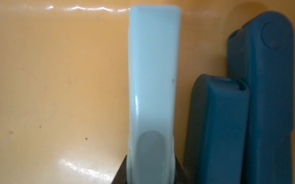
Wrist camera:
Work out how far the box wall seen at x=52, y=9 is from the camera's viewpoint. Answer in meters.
0.105 m
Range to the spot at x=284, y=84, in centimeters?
7.6 cm
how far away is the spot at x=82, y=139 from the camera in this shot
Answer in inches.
4.3 in
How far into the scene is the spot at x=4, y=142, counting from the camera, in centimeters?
11.1 cm
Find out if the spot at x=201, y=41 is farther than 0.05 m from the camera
yes
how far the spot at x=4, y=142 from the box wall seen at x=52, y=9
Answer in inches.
4.5 in
